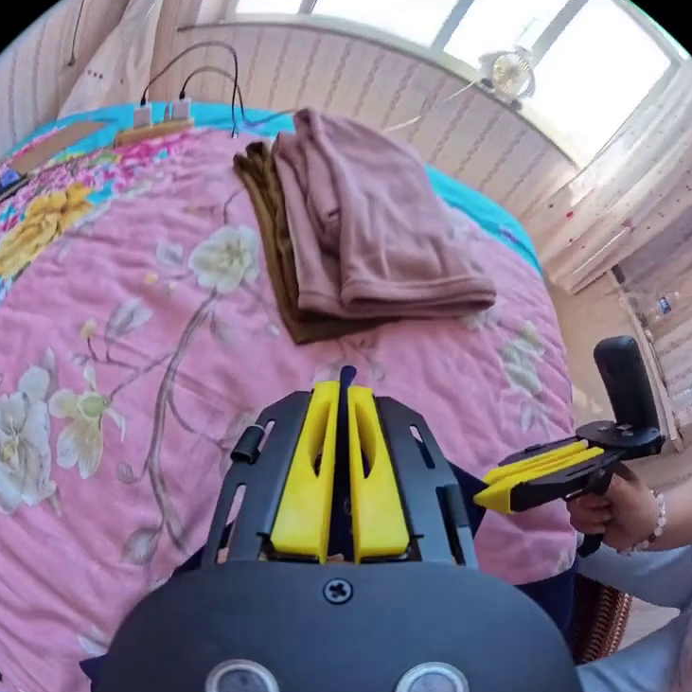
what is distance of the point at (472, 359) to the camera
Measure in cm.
33.5 centimetres
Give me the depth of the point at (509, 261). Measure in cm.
55.0 centimetres
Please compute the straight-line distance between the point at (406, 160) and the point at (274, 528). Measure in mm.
521 millimetres
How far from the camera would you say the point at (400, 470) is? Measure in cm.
7.5 centimetres
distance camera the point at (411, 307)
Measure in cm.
31.7 centimetres
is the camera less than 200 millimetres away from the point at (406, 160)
nope
